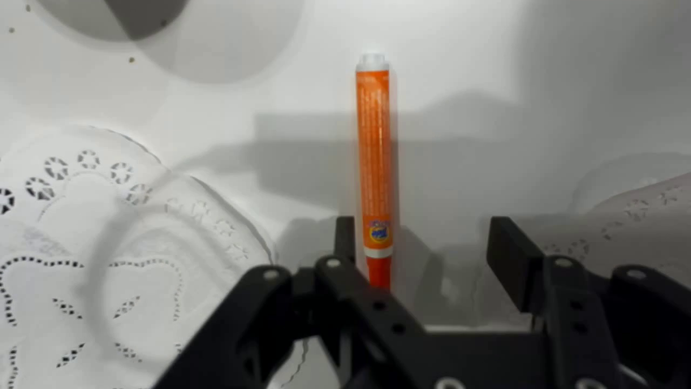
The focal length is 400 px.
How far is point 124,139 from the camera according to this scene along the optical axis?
21.7 centimetres

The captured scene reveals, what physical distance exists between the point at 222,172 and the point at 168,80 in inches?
2.16

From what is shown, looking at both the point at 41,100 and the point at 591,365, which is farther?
the point at 41,100

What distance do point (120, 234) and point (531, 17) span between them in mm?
246

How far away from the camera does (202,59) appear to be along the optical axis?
205 millimetres

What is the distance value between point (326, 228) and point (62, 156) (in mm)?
150

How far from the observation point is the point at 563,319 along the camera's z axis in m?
0.091

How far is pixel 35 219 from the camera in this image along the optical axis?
22.1cm

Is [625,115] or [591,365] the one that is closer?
[591,365]

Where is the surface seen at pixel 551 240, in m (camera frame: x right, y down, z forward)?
(0.115, 0.025, 0.225)

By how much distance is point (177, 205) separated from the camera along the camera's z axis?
8.90 inches

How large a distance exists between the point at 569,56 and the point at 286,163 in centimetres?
15.3

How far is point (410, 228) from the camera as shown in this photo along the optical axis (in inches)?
9.03

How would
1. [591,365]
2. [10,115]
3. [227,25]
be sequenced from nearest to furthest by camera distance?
1. [591,365]
2. [227,25]
3. [10,115]

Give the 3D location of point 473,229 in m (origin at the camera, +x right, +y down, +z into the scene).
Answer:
(0.071, 0.019, 0.227)

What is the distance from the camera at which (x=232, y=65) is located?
205mm

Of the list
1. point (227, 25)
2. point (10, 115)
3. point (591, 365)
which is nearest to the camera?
point (591, 365)

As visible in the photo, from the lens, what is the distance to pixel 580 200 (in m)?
0.217

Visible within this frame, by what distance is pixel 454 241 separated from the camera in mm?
230

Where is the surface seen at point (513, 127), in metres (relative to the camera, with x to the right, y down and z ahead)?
(0.085, -0.036, 0.206)

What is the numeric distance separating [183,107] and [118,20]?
0.051 meters

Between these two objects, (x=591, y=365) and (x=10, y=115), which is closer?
(x=591, y=365)

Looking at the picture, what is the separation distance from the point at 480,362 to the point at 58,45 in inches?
9.68
